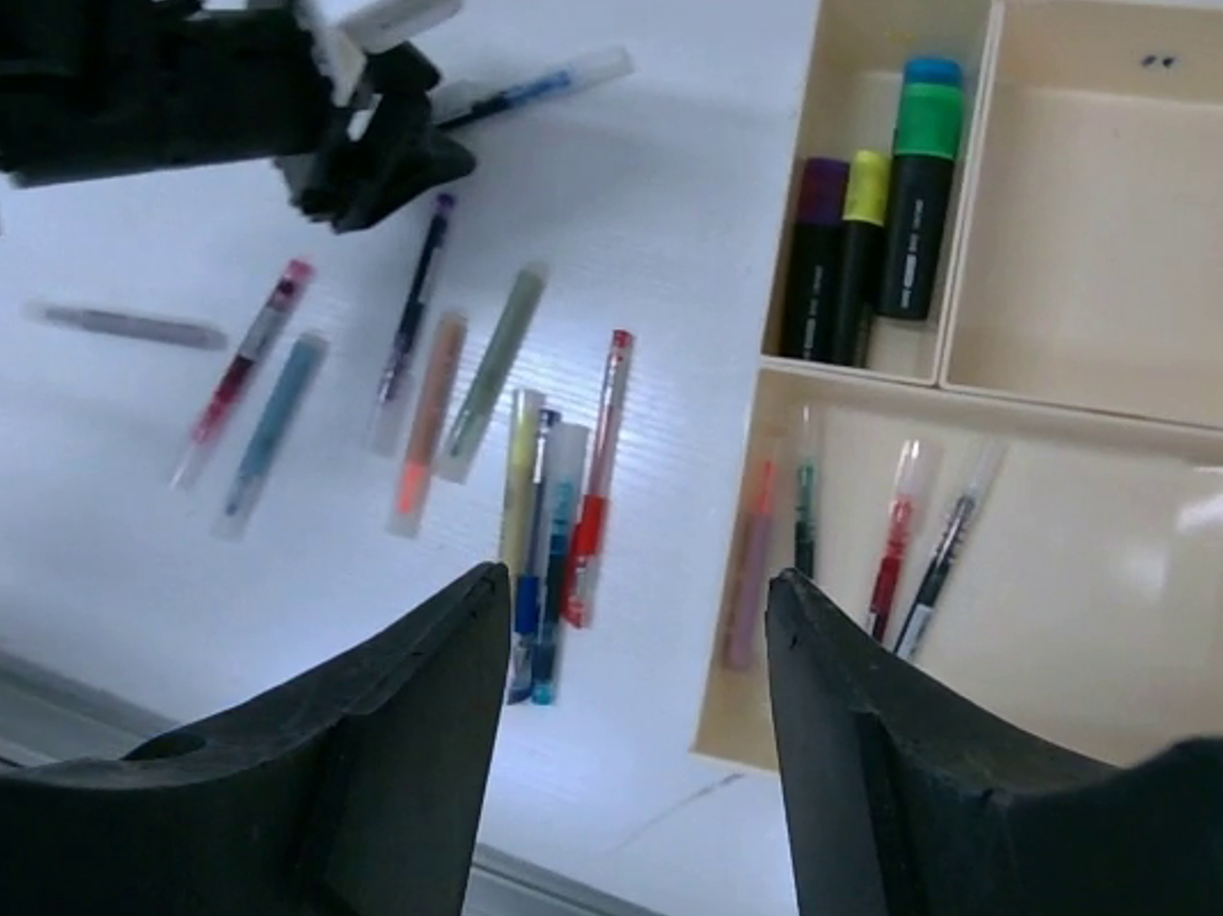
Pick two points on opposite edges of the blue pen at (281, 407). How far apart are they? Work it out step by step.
Real size ≈ 12.0 cm
Edge pixels: (223, 534), (317, 333)
Size in pixels = √((317 − 223)² + (534 − 333)²) = 222 px
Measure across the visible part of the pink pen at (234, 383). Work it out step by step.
Real size ≈ 14.4 cm
Edge pixels: (174, 487), (305, 261)
Size in pixels = √((305 − 174)² + (487 − 261)²) = 261 px
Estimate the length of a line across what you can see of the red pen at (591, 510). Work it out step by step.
Real size ≈ 14.8 cm
Edge pixels: (573, 623), (621, 329)
Size in pixels = √((621 − 573)² + (623 − 329)²) = 298 px
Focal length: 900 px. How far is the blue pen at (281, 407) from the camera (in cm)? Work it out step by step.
Depth = focal length × real size ÷ size in pixels = 900 × 12.0 ÷ 222 = 48.6 cm
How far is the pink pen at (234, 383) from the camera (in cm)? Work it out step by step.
Depth = focal length × real size ÷ size in pixels = 900 × 14.4 ÷ 261 = 49.7 cm
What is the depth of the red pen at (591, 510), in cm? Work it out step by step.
Depth = focal length × real size ÷ size in pixels = 900 × 14.8 ÷ 298 = 44.7 cm
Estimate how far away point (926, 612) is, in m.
0.415
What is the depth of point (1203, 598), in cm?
40.2
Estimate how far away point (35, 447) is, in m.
0.505
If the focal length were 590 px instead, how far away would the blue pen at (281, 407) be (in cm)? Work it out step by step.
Depth = focal length × real size ÷ size in pixels = 590 × 12.0 ÷ 222 = 31.9 cm
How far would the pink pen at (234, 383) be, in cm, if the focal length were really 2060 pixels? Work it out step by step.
Depth = focal length × real size ÷ size in pixels = 2060 × 14.4 ÷ 261 = 113.7 cm
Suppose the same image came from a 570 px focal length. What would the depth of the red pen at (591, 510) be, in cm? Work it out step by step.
Depth = focal length × real size ÷ size in pixels = 570 × 14.8 ÷ 298 = 28.3 cm
